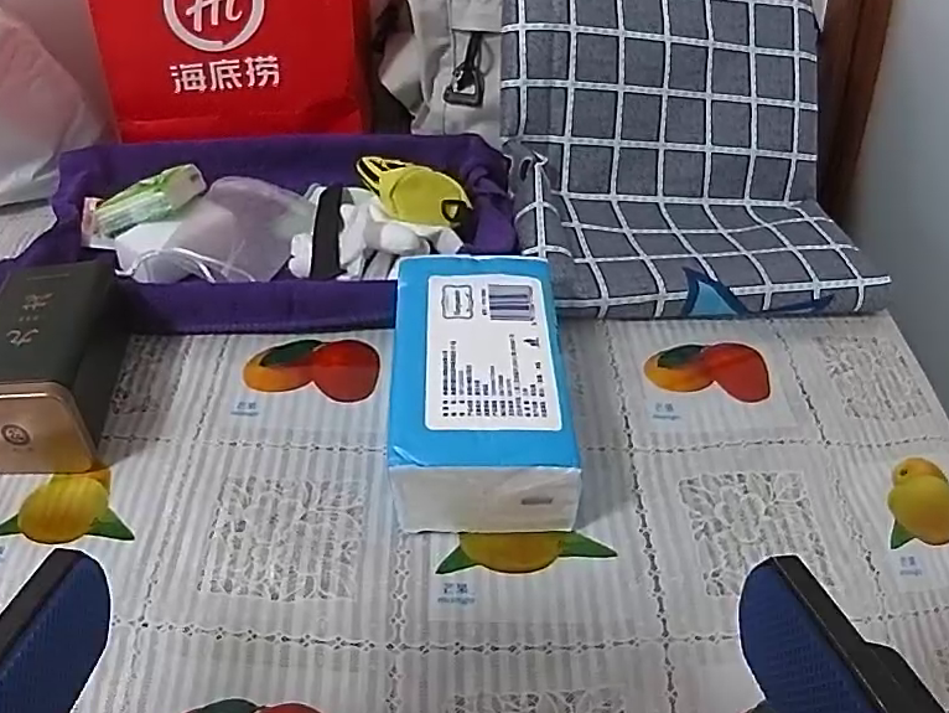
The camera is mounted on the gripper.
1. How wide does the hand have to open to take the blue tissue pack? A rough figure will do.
Approximately 88 millimetres
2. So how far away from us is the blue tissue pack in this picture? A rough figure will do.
Approximately 355 millimetres
